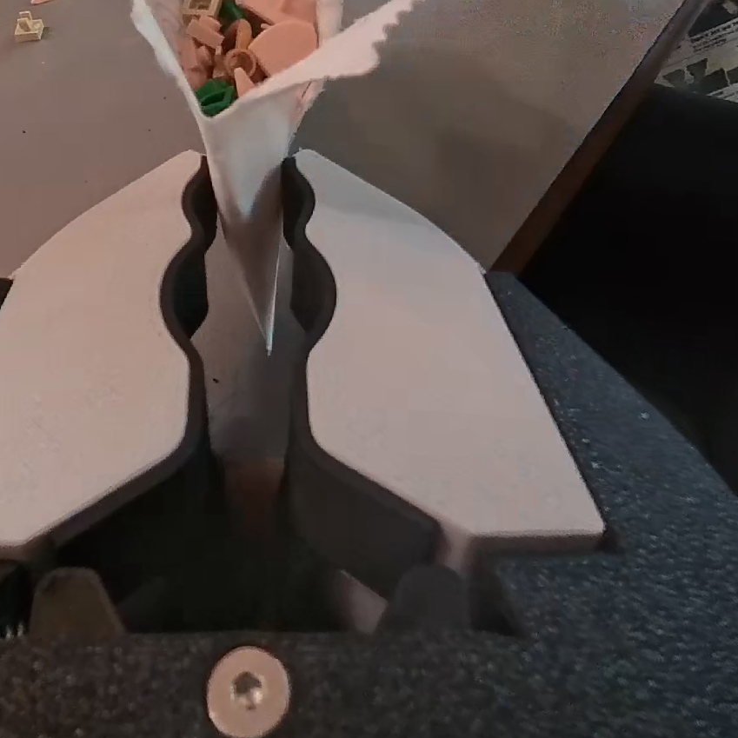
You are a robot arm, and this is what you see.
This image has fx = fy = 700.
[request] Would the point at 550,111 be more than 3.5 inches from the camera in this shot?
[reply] yes
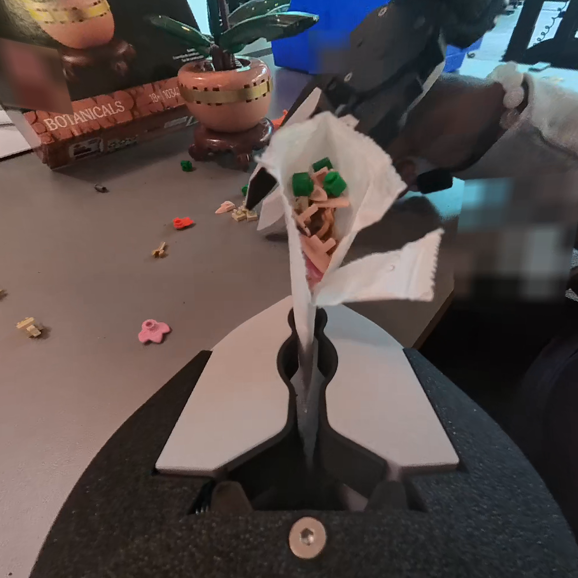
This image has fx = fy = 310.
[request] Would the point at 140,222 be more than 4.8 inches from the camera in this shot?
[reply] yes
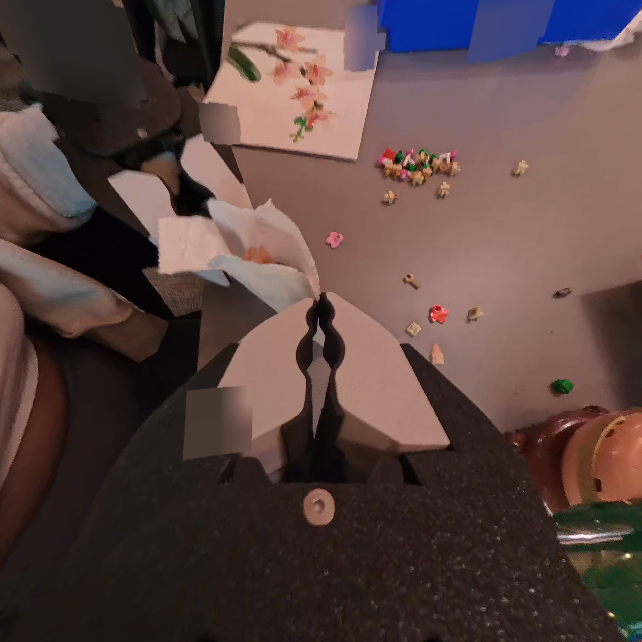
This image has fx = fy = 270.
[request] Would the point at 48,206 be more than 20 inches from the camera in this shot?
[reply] no
